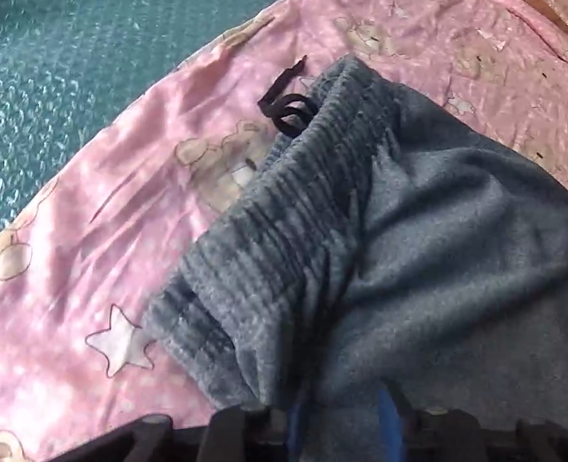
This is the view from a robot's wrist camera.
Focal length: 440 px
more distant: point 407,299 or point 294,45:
point 294,45
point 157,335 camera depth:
15.5 cm
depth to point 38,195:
17.7 cm
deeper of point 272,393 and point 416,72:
point 416,72
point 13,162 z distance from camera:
18.7 cm
